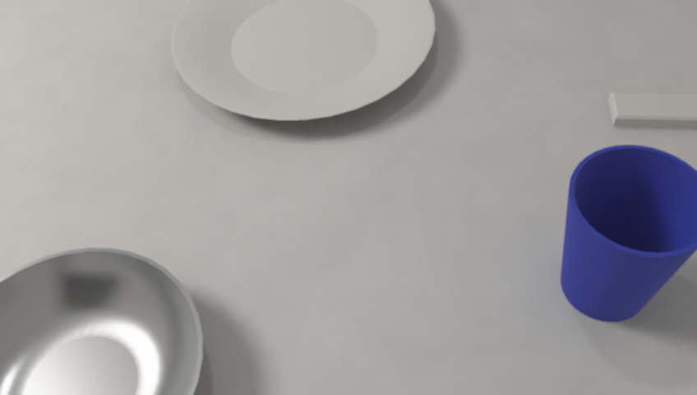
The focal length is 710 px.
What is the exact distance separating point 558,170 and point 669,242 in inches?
4.77

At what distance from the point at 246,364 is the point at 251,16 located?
1.197 feet

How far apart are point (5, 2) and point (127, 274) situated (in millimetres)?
411

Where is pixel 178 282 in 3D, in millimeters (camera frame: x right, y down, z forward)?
(-113, 57, 469)

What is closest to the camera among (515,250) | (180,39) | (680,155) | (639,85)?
(515,250)

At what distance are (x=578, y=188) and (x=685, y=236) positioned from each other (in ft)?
0.233

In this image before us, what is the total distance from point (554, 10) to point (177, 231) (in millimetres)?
413

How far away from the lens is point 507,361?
46.2cm

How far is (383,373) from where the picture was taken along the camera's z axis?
0.462 metres

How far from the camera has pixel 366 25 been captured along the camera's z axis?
67.6 cm

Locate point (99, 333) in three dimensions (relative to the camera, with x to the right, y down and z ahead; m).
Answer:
(-0.172, 0.094, 0.487)

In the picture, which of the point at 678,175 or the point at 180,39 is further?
the point at 180,39

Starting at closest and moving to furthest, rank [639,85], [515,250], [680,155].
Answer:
[515,250]
[680,155]
[639,85]

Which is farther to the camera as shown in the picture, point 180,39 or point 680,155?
point 180,39

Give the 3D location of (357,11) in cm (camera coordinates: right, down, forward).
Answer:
(0.8, -18.2, 68.9)

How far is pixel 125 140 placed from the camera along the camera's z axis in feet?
1.986

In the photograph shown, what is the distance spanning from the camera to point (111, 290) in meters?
0.494

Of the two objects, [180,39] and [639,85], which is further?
[180,39]

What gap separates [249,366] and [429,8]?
37.0cm

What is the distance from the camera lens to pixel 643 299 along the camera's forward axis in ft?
1.460

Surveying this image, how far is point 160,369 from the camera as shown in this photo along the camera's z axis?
46.5cm

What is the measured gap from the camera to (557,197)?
0.542 m

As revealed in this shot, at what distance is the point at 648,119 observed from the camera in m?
0.573
